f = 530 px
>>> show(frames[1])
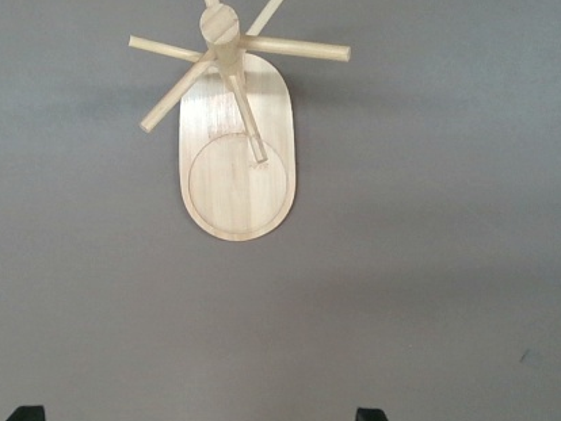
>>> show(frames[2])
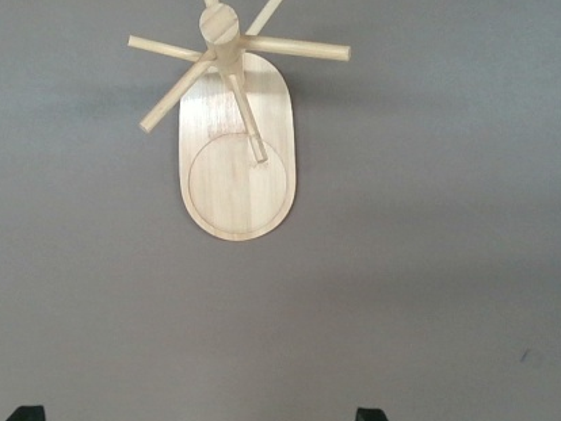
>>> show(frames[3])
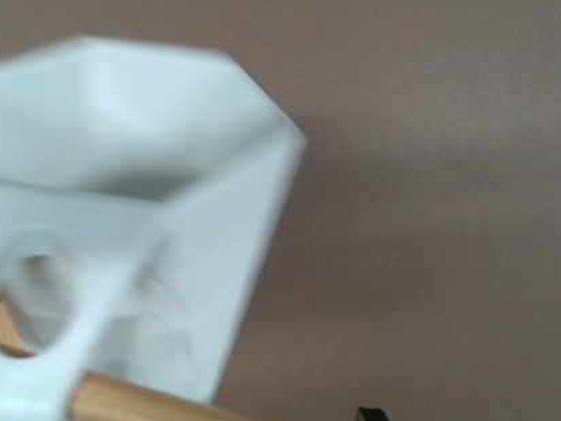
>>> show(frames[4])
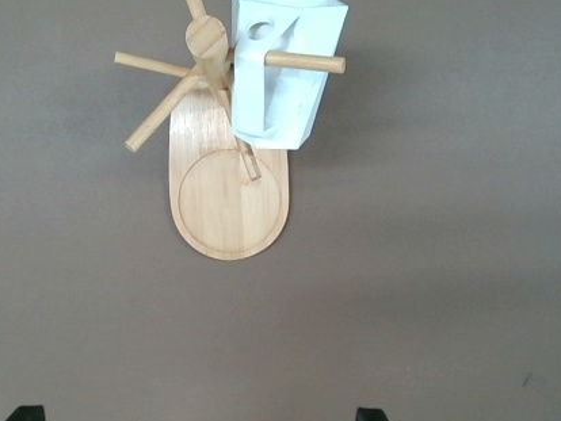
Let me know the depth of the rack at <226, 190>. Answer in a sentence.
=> From the viewpoint of this photo, the rack at <226, 190> is 0.603 m away.
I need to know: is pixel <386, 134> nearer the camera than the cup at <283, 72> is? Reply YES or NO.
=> NO
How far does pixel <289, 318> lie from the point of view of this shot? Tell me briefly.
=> Measured from the camera, pixel <289, 318> is 0.631 m away.
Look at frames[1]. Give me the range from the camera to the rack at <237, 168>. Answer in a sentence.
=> From the look of it, the rack at <237, 168> is 0.624 m from the camera.
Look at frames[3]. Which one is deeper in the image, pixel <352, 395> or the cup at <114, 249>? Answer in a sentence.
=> Comparing the cup at <114, 249> with pixel <352, 395>, the object at greater depth is pixel <352, 395>.
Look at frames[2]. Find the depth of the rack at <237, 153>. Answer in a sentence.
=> The distance from the camera to the rack at <237, 153> comes out to 0.620 m.
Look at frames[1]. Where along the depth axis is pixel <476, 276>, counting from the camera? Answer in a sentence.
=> From where the picture was taken, pixel <476, 276> is about 0.666 m away.
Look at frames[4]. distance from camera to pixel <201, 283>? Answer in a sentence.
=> Seen from the camera, pixel <201, 283> lies at a depth of 0.621 m.
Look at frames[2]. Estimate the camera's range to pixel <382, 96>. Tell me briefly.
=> Pixel <382, 96> appears at a camera distance of 0.633 m.
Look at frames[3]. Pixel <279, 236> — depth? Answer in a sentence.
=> From where the picture was taken, pixel <279, 236> is about 0.371 m away.
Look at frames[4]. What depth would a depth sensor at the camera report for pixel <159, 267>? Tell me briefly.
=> Measured from the camera, pixel <159, 267> is 0.616 m away.
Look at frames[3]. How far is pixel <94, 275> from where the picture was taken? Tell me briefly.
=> Pixel <94, 275> has a depth from the camera of 0.099 m.
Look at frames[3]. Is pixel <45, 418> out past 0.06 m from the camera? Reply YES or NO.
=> YES
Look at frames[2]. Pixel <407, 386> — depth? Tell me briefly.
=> The distance between the lens and pixel <407, 386> is 0.677 m.
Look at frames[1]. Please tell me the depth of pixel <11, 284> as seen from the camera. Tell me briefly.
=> Pixel <11, 284> sits 0.632 m from the camera.
